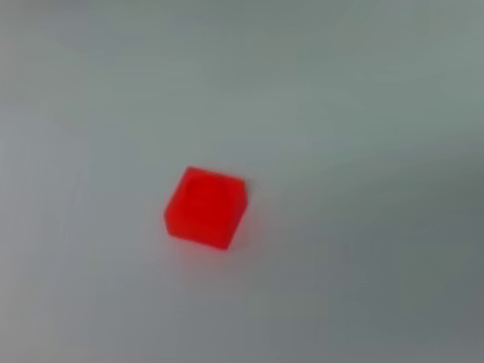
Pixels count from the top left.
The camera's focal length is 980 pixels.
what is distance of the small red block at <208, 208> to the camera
23.4 cm

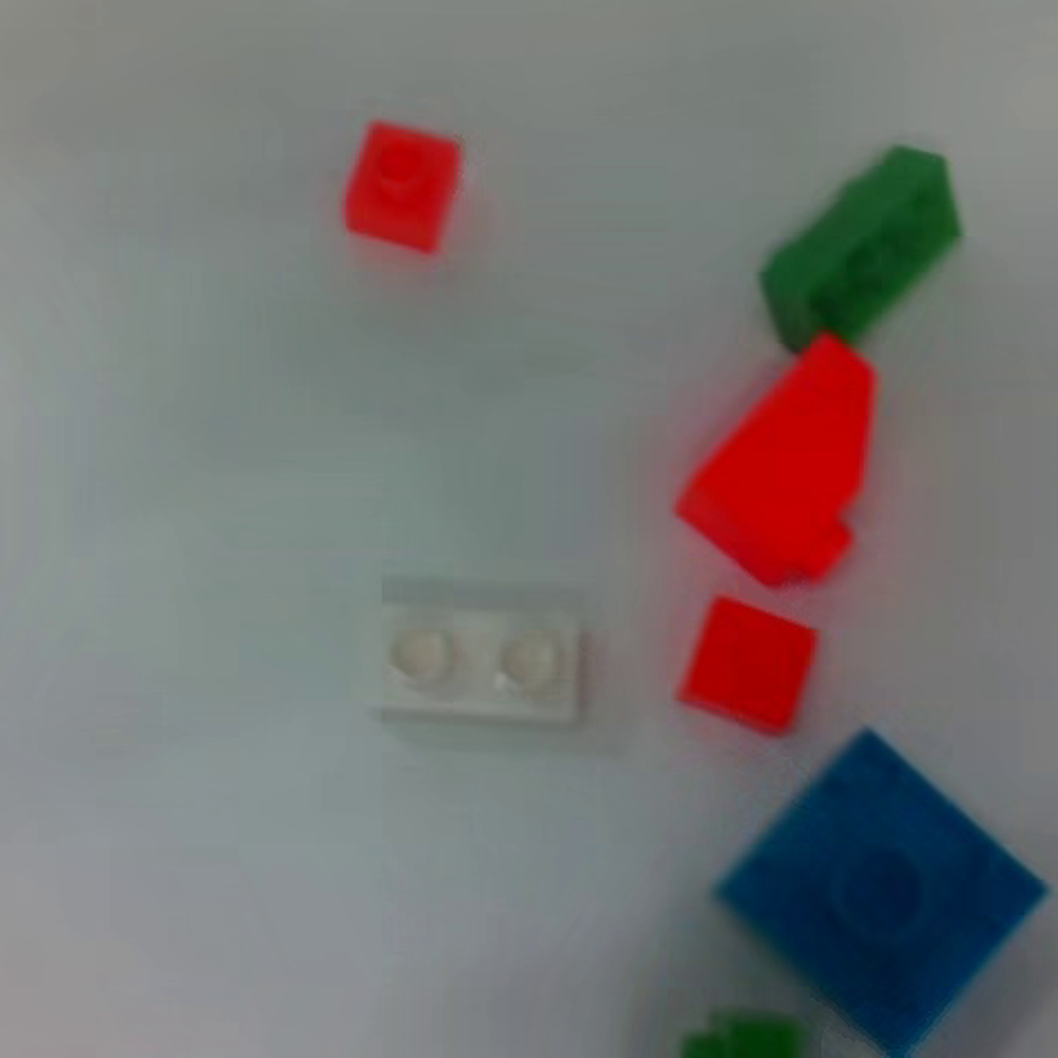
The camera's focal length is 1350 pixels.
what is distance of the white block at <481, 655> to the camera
20.1 cm

